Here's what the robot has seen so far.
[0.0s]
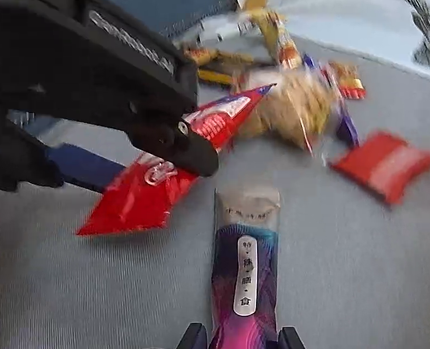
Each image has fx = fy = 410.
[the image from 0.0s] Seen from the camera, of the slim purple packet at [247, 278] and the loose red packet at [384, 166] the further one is the loose red packet.
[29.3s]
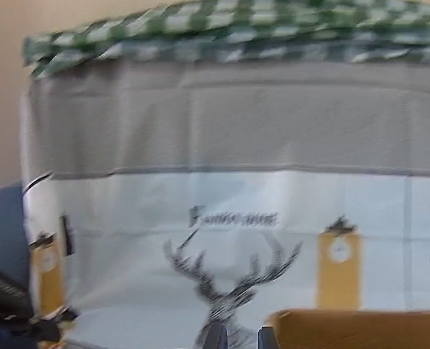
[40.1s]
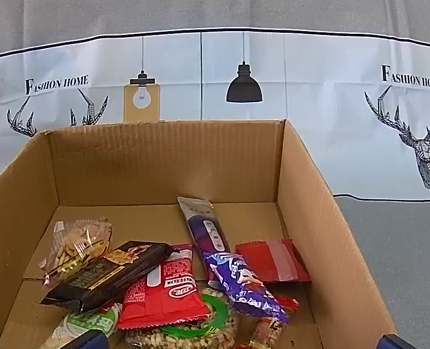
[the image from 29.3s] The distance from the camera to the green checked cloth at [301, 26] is 56.2 cm.
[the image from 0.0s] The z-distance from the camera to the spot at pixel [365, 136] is 31.3 cm.
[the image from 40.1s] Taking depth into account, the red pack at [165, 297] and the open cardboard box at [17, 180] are 20.0 cm apart.
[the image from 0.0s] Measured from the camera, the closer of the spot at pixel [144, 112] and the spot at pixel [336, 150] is the spot at pixel [144, 112].
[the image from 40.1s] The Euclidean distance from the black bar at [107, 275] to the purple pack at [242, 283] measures 10.2 cm.
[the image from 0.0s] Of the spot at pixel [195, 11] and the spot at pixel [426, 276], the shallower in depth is the spot at pixel [426, 276].
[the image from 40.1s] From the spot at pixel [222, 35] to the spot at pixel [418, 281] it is 48.2 cm.
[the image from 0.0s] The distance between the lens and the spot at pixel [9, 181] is 16.5 cm.
